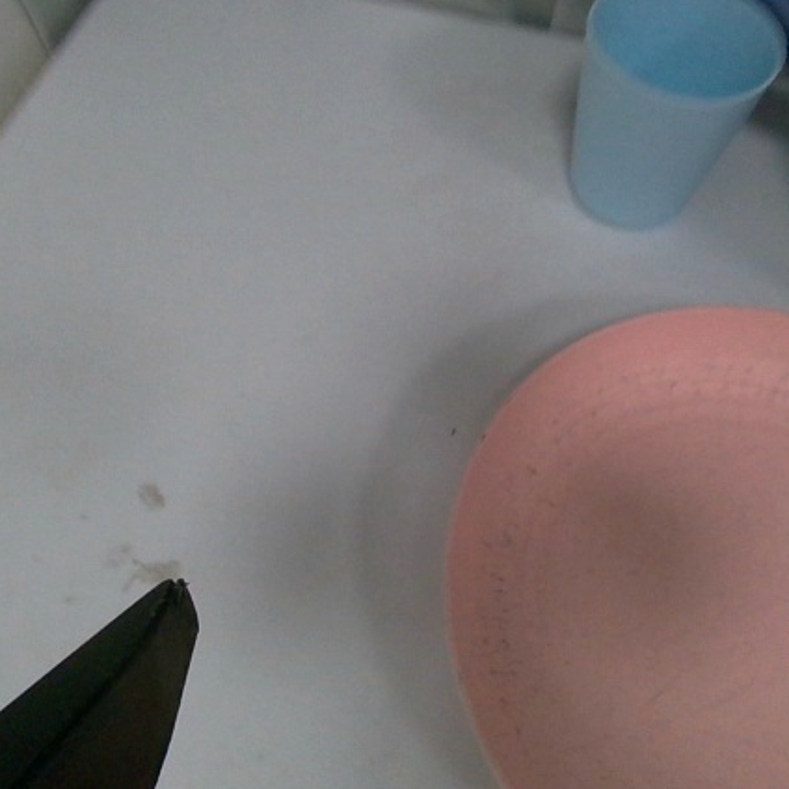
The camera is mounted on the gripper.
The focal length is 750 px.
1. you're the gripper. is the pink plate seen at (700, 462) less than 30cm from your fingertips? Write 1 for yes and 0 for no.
1
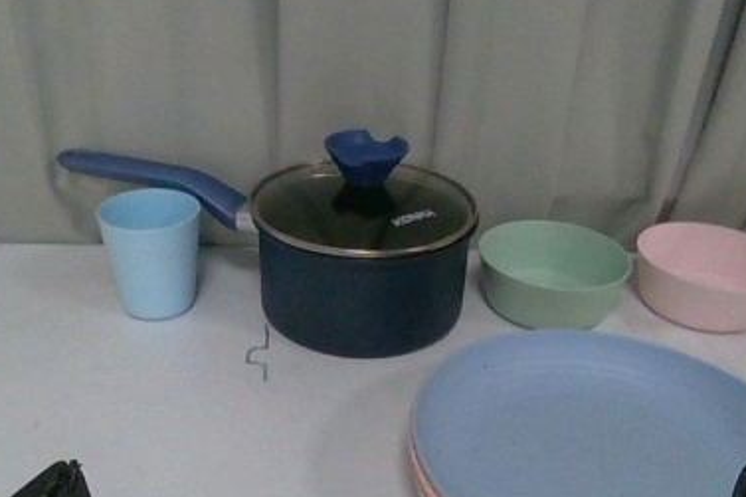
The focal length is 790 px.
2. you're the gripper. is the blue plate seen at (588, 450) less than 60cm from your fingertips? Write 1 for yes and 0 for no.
1
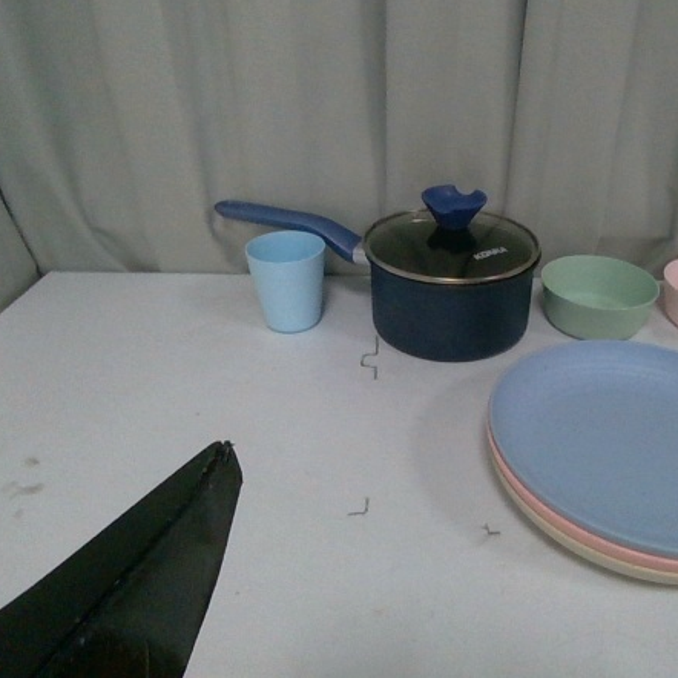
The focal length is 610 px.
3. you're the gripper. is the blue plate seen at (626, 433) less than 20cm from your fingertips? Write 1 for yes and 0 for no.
0
